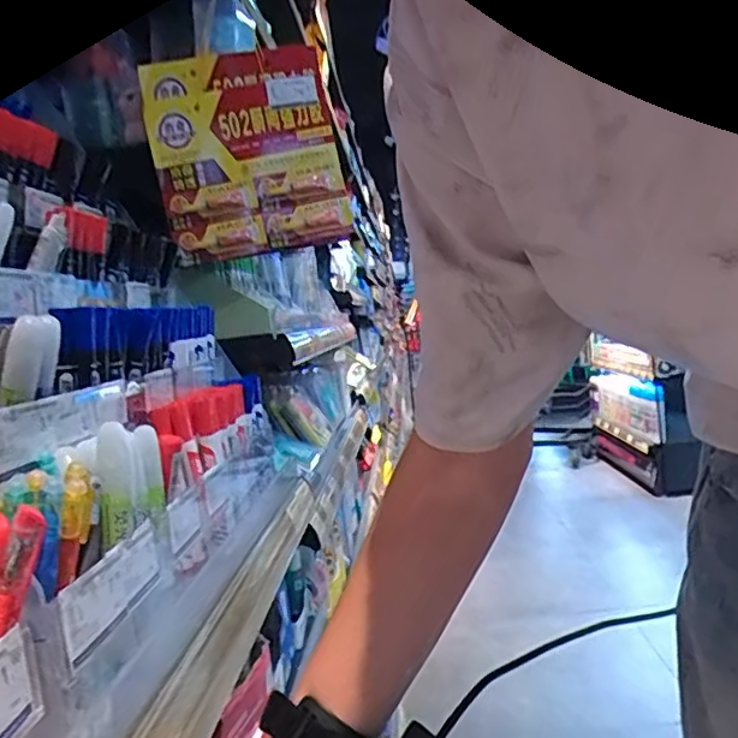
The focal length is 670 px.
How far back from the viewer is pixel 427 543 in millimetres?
399

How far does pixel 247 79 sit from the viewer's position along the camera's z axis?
2.832 ft

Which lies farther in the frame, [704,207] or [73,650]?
[73,650]

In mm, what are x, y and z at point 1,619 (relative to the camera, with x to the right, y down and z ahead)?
(-157, 107, 286)

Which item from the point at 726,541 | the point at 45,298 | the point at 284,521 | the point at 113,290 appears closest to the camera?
the point at 726,541

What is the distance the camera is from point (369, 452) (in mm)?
2400

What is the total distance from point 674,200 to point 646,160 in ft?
0.06

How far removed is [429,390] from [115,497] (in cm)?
20.3

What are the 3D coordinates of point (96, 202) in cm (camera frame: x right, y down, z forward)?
(-29.5, -18.0, 72.5)

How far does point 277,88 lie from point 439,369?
645mm

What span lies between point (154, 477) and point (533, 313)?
11.12 inches

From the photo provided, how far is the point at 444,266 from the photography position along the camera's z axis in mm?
328

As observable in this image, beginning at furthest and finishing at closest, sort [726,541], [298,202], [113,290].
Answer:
[298,202] > [113,290] > [726,541]

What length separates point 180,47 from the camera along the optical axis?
2.863 ft

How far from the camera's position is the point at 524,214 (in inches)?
11.52

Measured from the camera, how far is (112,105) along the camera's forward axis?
884mm

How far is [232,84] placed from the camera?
2.808 feet

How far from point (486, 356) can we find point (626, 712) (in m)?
1.56

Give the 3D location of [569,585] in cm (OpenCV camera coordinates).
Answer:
(73.3, 79.5, 245.4)

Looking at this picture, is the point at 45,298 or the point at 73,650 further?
the point at 45,298

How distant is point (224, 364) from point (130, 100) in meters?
0.39

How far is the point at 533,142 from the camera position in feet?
0.86
